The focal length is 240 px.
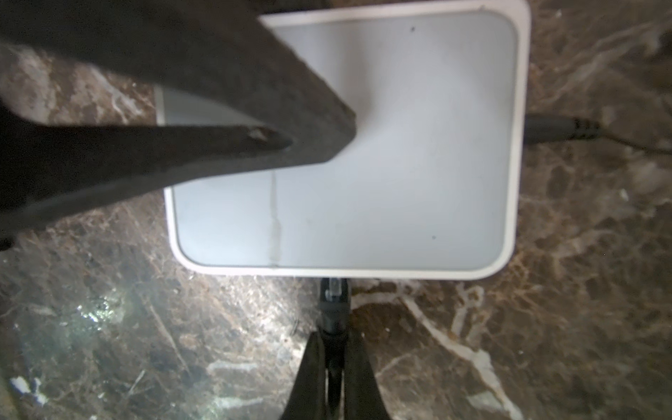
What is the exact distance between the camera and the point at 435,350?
3.79 inches

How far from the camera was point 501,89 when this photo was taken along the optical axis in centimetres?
6.5

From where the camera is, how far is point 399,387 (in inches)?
3.93

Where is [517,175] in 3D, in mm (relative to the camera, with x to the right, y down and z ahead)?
(51, -9, 67)

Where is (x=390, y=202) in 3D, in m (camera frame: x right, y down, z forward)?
(0.016, -0.002, 0.071)

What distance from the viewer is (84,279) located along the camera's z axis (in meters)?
0.11

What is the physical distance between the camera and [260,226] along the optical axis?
75 mm

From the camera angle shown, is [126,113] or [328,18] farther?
[126,113]

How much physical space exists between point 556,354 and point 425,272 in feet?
0.23

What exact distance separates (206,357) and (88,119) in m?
0.11

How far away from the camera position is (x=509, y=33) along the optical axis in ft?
0.21

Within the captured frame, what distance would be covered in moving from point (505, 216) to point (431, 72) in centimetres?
4.4

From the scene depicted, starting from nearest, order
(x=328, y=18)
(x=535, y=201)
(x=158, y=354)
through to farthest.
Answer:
(x=328, y=18)
(x=535, y=201)
(x=158, y=354)

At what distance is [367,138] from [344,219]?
0.077 ft

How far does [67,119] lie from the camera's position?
0.320 ft

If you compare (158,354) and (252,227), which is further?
(158,354)

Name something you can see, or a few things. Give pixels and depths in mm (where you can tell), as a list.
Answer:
- switch (400, 162): 70 mm
- plug (334, 291)

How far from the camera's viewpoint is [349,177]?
0.07 m
